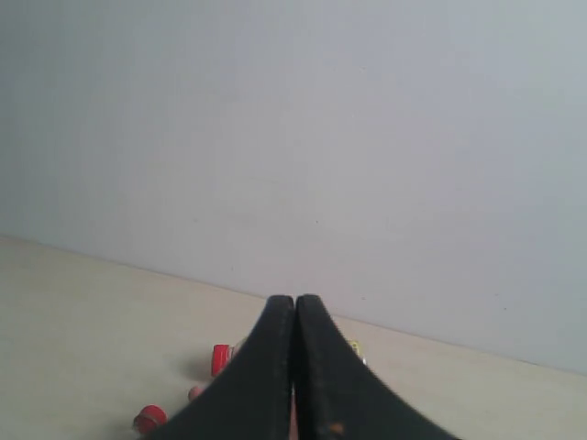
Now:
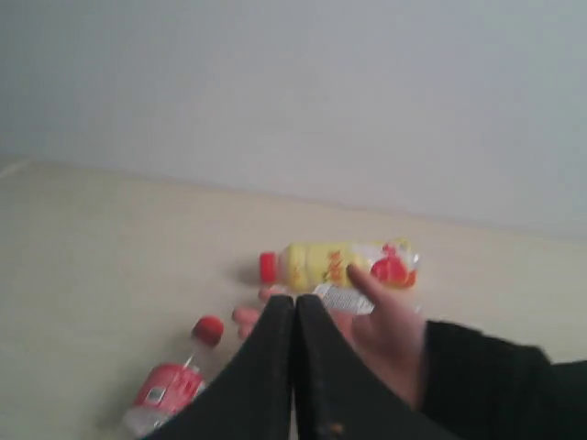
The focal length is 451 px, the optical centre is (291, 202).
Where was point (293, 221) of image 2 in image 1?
[247, 318]
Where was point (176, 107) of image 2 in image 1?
[147, 200]
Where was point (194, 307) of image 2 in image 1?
[137, 398]
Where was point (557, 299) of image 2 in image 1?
[491, 411]
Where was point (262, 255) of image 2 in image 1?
[216, 347]
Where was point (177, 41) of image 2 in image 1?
[159, 142]
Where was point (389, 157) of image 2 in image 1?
[342, 263]
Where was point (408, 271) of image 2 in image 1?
hidden
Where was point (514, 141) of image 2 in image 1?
[452, 259]
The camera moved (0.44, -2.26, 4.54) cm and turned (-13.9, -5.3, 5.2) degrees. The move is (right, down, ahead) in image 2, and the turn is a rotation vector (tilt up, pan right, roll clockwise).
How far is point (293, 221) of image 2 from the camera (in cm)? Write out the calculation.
Same point in image 1: (247, 318)
Lens distortion: small
Without the rotation = (247, 318) rotated by (13.9, 5.3, -5.2) degrees = (295, 207)
Parallax in y = 207 − 221 = -14 px
Pixels from centre = 207 − 202 = 5 px
Depth = (focal length × move down − pixels from centre × move ahead) ÷ parallax = (451 × (-2.26) − 5 × 4.54) ÷ (-14) = (-1019.26 − 22.7) ÷ (-14) = -1041.96 ÷ (-14) = 74.4 cm
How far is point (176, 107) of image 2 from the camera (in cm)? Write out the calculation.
Same point in image 1: (147, 200)
Lens distortion: small
Without the rotation = (147, 200) rotated by (13.9, 5.3, -5.2) degrees = (184, 101)
Parallax in x = 184 − 176 = 8 px, too small to triangulate
Depth ≈ 81.5 cm
